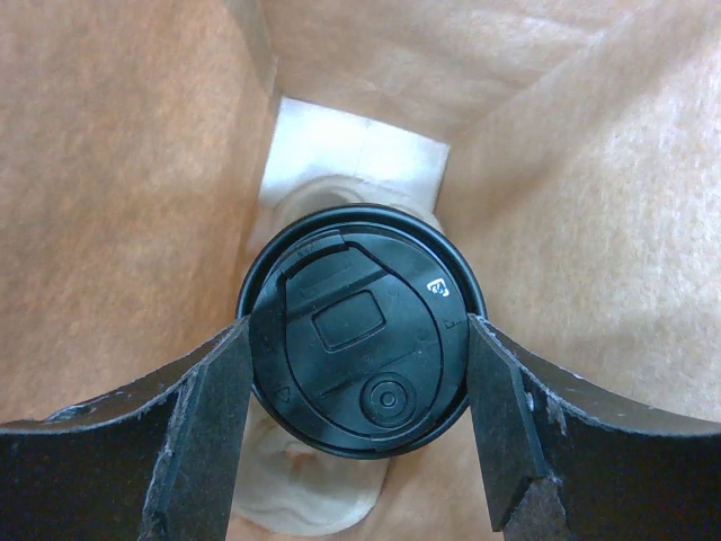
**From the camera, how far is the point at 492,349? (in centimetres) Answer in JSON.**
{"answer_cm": 11.3}

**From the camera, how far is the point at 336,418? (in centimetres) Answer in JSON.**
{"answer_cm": 13.9}

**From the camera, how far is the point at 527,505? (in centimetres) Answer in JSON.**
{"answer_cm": 8.9}

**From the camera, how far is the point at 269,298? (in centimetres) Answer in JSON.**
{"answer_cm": 13.9}

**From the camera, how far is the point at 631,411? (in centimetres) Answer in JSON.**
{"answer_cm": 7.2}

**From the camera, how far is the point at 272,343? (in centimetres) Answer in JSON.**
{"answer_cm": 13.9}

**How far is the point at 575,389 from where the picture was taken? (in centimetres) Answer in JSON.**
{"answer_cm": 8.5}

